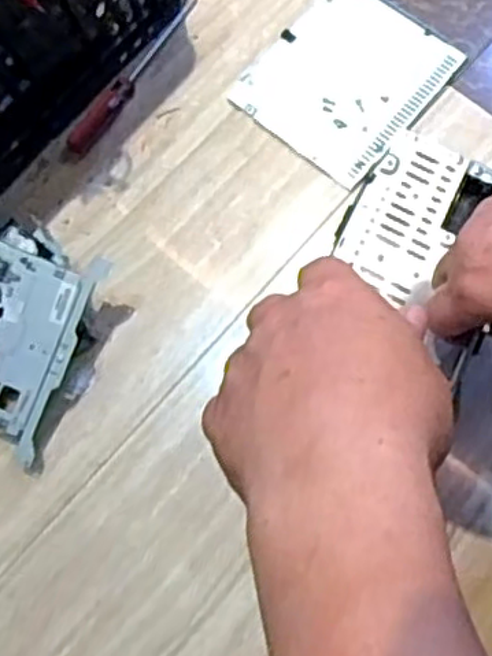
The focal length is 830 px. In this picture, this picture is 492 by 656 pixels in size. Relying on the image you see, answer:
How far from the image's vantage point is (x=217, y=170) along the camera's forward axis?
77.1 centimetres

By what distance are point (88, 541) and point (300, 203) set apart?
1.093ft

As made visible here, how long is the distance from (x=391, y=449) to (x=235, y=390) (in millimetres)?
79

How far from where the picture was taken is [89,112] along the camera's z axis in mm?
783

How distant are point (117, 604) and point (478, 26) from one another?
0.60m

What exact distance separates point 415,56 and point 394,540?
24.96 inches

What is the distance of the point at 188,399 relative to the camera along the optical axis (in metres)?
0.73

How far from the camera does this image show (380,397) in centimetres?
26.2

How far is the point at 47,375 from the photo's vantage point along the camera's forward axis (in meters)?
0.71

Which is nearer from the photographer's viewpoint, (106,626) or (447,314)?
(447,314)

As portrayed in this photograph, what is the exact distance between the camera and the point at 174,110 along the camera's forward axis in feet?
2.61

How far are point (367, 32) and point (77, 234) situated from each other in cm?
34.0

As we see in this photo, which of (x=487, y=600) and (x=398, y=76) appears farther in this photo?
(x=398, y=76)

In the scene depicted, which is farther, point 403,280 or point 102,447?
point 102,447

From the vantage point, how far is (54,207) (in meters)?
0.79

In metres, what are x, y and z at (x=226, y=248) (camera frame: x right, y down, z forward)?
(-0.016, -0.073, 0.754)

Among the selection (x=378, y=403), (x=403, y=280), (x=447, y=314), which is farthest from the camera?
(x=403, y=280)

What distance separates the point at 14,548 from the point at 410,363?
53.2 cm

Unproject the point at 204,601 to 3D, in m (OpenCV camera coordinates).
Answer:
(-0.029, 0.210, 0.697)

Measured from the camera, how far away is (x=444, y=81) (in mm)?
757

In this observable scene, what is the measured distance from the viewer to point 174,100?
79.8cm

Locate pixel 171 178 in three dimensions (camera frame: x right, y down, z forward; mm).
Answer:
(-69, -141, 780)

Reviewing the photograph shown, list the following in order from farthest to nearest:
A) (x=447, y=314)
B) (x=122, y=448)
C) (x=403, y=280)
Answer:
1. (x=122, y=448)
2. (x=403, y=280)
3. (x=447, y=314)
